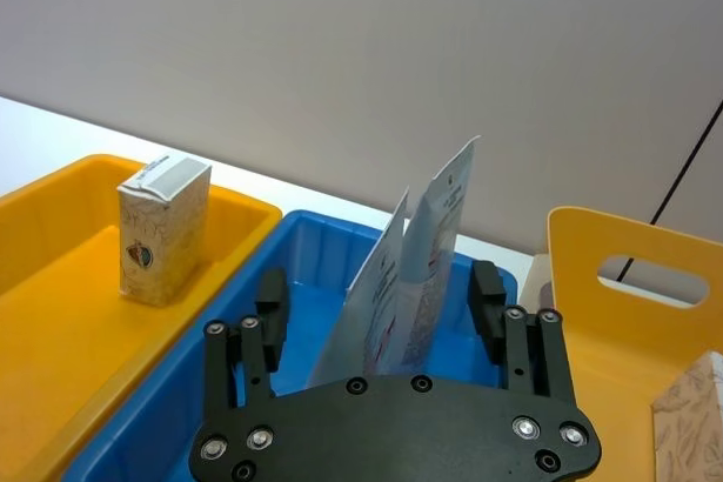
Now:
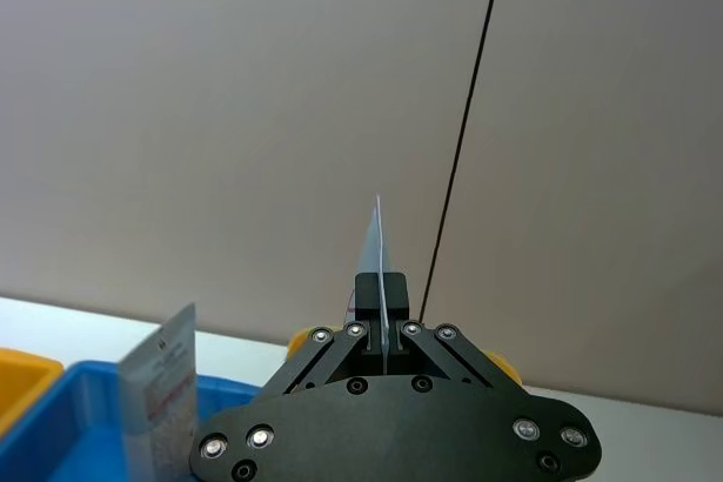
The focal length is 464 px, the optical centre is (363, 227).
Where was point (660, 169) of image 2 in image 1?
out of view
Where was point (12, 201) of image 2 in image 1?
[208, 46]
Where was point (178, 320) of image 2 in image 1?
[463, 158]
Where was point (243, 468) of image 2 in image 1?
on the gripper
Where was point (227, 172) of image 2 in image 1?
[453, 18]
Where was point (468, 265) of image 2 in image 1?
out of view
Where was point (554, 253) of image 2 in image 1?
out of view
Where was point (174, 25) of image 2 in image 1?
out of view
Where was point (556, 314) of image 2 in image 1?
out of view
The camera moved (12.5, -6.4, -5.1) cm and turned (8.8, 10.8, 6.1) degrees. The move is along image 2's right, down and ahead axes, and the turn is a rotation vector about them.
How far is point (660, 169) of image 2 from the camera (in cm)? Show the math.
Match in image 1: out of view, so can't triangulate
Estimated depth ≈ 46.1 cm
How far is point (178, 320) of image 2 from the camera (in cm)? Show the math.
Match in image 1: (463, 158)
Lens distortion: small
With the camera's turn undone = (463, 158) rotated by (-8.8, -10.8, -6.1) degrees = (370, 225)
Disparity in x = 370 - 178 = 192 px
Pixels from centre = 370 - 363 = 7 px
Depth = (focal length · move right - pixels from centre · move ahead) / disparity = (464 · 12.5 - 7 · (-5.1)) / 192 = (5800 - (-35.7)) / 192 = 5835.7 / 192 = 30.4 cm
